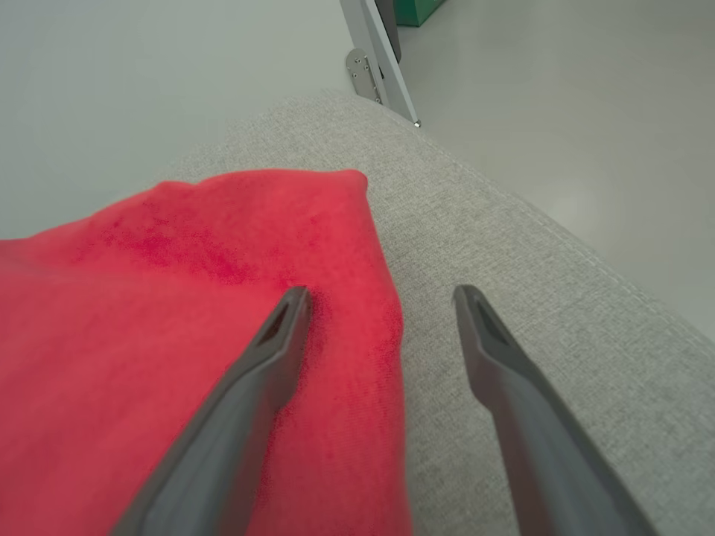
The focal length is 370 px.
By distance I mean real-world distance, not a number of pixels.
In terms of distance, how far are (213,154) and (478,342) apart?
21.9 cm

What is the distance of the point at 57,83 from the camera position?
40.9 centimetres

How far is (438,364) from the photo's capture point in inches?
5.35

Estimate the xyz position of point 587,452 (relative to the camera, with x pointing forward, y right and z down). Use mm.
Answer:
(59, 38, 31)

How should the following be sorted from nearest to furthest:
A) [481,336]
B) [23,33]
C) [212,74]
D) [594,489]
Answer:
[594,489]
[481,336]
[23,33]
[212,74]

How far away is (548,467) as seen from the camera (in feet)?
0.199

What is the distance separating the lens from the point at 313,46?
0.517m

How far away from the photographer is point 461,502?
0.113 m

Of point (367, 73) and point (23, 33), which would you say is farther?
point (367, 73)

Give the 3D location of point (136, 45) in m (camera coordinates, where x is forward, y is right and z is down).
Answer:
(0.420, -0.255, -0.257)

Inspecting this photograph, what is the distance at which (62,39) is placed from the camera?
38.5cm

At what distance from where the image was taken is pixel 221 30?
44.9 centimetres

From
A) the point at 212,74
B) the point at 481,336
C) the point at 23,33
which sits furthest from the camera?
the point at 212,74

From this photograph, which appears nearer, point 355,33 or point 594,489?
point 594,489

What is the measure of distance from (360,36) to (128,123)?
1.130 ft

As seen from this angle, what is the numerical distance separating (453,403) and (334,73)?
0.558 metres

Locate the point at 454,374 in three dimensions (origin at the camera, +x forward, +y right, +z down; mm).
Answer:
(133, 36, 39)

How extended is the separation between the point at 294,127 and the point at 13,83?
38.6 cm

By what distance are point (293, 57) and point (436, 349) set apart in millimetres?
511

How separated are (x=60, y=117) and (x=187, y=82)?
15.2 cm

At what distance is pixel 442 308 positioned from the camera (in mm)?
145

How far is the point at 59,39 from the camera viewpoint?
0.384m

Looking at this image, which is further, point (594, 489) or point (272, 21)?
point (272, 21)
